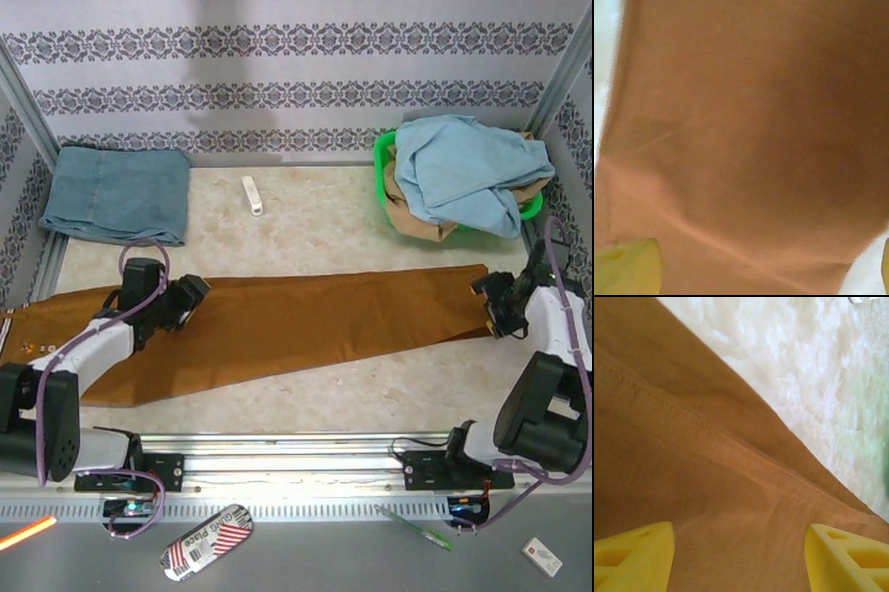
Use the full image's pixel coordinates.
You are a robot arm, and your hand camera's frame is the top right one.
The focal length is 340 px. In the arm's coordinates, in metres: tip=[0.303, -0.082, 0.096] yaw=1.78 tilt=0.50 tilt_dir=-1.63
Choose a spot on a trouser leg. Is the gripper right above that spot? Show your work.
Trouser leg: at (787, 116)
Going straight down, the gripper lands at: (849, 153)
Gap right in the picture ≈ -0.034 m
Gap up in the picture ≈ 0.013 m
Picture right, in the arm's axes = (cos(yaw), sin(yaw)) = (cos(1.78), sin(1.78)) = (-0.208, 0.978)
Picture up, in the arm's axes = (-sin(yaw), cos(yaw)) = (-0.978, -0.208)
Move = gap right × picture right + gap up × picture up = -0.034 × (-0.208, 0.978) + 0.013 × (-0.978, -0.208) = (-0.006, -0.036) m
New position = tip + move = (0.303, -0.082) + (-0.006, -0.036) = (0.297, -0.118) m
Distance to move = √((-0.006)² + (-0.036)²) = 0.036 m
Lined up (within 0.02 m)? 0.036 ≥ 0.02, so no
